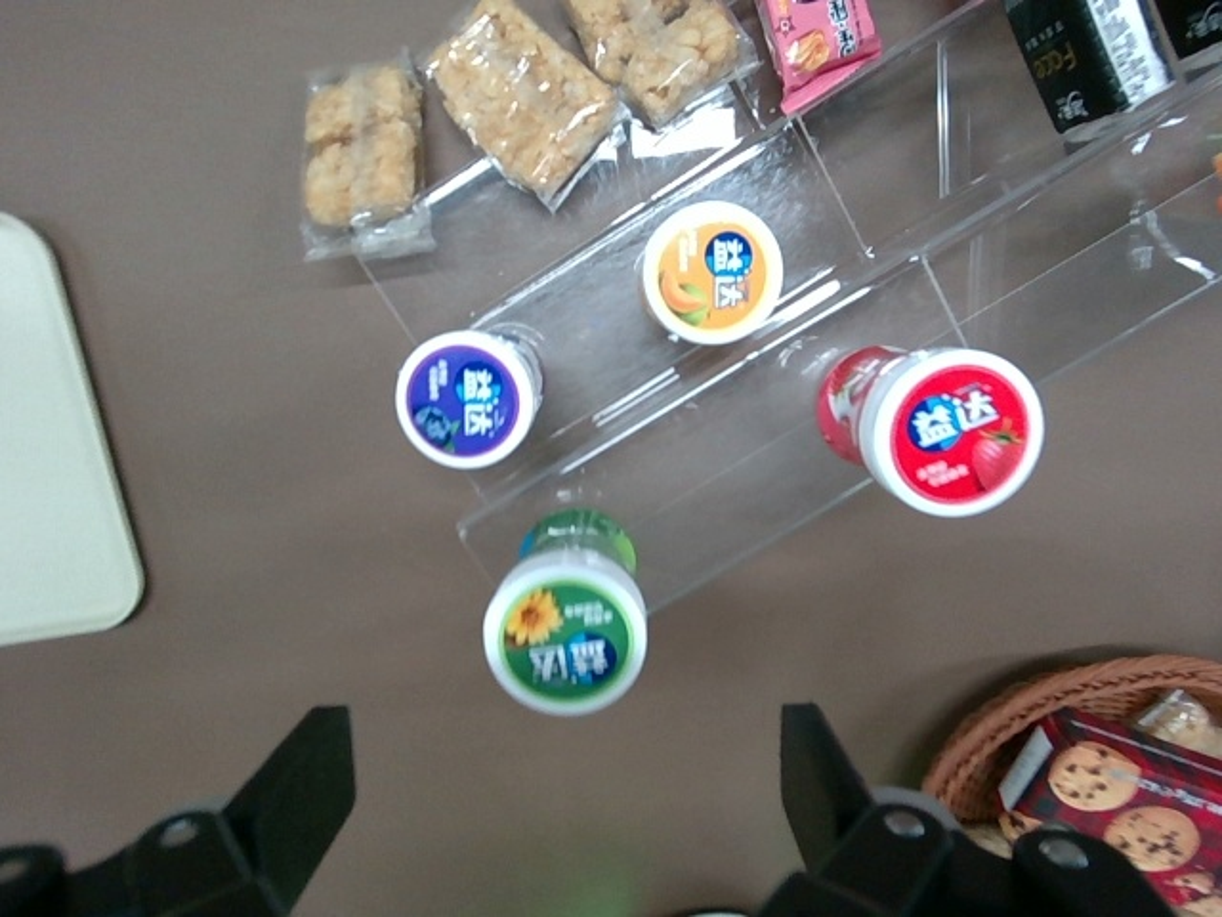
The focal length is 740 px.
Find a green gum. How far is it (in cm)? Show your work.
Location: (566, 631)
Edges: (485, 612), (646, 612)
Size in the image = 646 - 485 = 161 px
Physical size ~ 5.3 cm
Distance = focal length * physical size / size in the image = 740 * 5.3 / 161 = 24.4 cm
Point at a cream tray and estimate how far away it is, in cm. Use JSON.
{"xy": [54, 478], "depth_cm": 46.9}
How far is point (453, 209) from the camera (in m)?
0.440
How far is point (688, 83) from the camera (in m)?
0.378
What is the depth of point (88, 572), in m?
0.478
